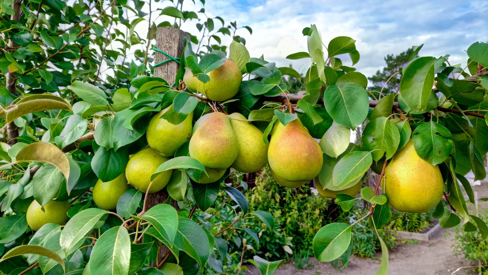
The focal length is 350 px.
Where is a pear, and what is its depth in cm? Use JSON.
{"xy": [412, 182], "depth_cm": 45.0}
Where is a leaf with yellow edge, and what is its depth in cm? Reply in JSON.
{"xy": [45, 156], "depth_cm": 45.9}
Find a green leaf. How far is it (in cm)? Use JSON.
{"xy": [417, 83], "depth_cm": 43.6}
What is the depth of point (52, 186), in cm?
54.9
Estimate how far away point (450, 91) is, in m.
0.476
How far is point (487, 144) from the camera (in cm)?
50.5
